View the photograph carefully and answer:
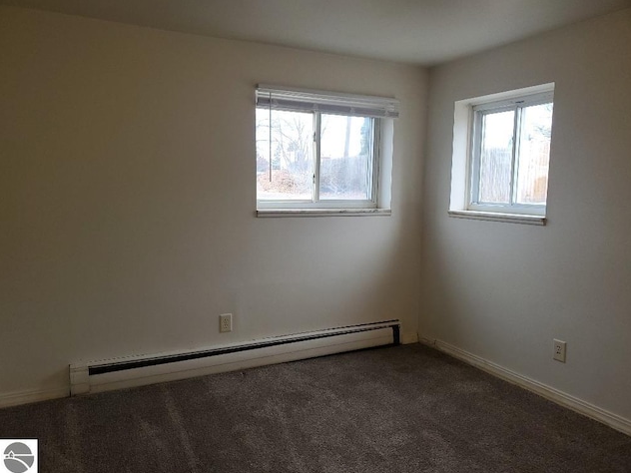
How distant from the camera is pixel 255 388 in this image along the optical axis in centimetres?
273

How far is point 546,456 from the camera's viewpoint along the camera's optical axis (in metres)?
2.08

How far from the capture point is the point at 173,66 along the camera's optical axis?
2684 mm

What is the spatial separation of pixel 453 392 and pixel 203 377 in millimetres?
1482

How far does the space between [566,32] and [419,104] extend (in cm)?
111

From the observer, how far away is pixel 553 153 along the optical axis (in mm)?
2587

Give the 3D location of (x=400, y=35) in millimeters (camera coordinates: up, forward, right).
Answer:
(1132, 2665, 480)

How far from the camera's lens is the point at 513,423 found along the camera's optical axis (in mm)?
2367

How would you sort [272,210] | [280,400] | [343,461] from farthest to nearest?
[272,210] → [280,400] → [343,461]

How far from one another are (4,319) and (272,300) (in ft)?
4.86

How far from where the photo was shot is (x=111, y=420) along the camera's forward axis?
2.33m

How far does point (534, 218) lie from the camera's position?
8.83 feet

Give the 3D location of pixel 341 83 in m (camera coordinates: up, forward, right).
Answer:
(1.02, 3.14, 0.18)

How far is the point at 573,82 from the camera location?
2.47 meters

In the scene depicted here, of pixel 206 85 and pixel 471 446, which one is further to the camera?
pixel 206 85

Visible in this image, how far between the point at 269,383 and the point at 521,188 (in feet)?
6.40

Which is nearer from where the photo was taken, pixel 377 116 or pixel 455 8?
pixel 455 8

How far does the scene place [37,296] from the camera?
251cm

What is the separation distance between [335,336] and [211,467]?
1466mm

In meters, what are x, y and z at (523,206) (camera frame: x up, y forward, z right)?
(0.19, 2.91, 1.28)

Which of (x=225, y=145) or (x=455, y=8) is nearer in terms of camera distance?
(x=455, y=8)

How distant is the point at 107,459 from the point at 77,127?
1650 millimetres

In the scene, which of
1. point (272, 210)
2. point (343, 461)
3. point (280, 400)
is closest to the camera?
point (343, 461)
